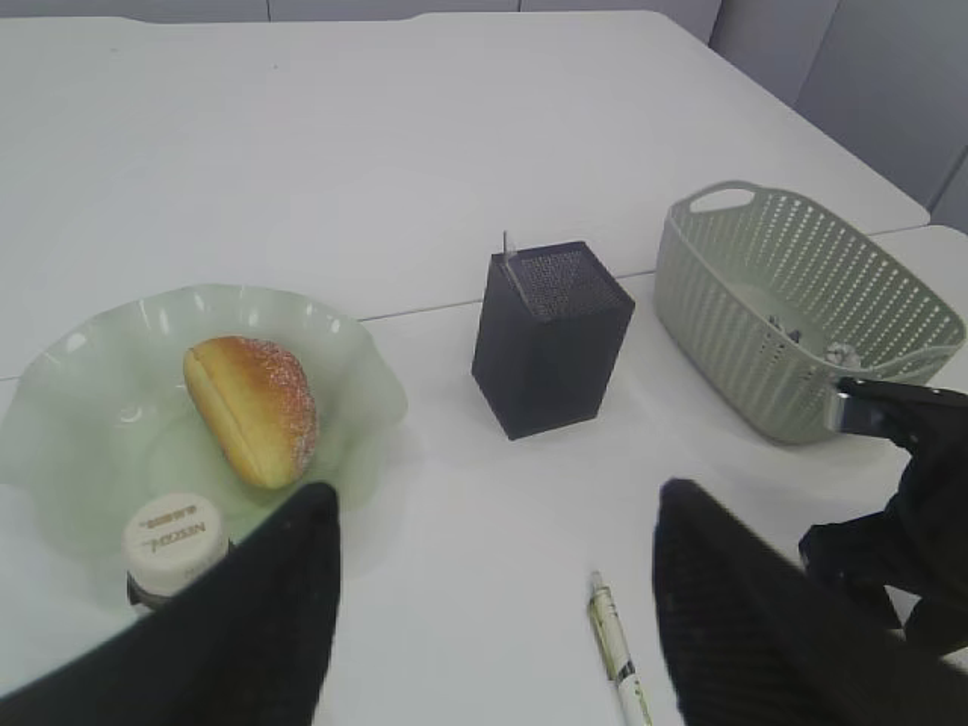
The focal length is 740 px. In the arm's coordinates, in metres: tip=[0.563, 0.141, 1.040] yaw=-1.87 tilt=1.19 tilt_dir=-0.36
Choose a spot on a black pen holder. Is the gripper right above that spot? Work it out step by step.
Black pen holder: pixel (555, 313)
Spot straight below the gripper: below the picture
Gap right in the picture ≈ 0.066 m
Gap up in the picture ≈ 0.271 m
Picture right, in the arm's axes = (cos(yaw), sin(yaw)) = (cos(-1.87), sin(-1.87)) = (-0.295, -0.956)
Picture up, in the arm's axes = (-sin(yaw), cos(yaw)) = (0.956, -0.295)
Move = gap right · picture right + gap up · picture up = 0.066 · (-0.295, -0.956) + 0.271 · (0.956, -0.295) = (0.240, -0.143) m
Goal = tip + move = (0.563, 0.141) + (0.240, -0.143) = (0.803, -0.002) m
Distance to move = √(0.240² + (-0.143)²) = 0.279 m
Lined up (within 0.02 m)? 0.279 ≥ 0.02, so no
